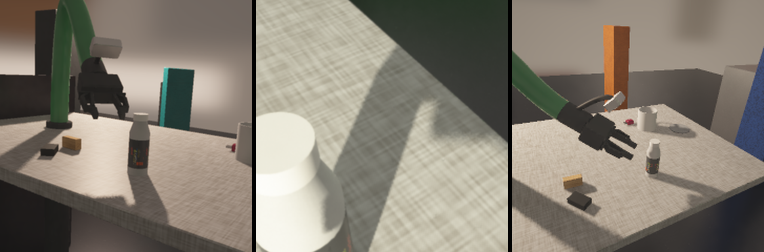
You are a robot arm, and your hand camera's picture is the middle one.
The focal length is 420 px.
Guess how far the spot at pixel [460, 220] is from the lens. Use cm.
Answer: About 26.9 cm.
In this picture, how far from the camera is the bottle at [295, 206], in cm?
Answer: About 16.3 cm.
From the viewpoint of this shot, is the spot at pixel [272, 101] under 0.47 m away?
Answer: Yes.
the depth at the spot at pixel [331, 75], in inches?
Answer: About 14.6 in.
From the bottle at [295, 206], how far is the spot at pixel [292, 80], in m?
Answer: About 0.220 m.
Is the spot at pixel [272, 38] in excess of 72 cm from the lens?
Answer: No.
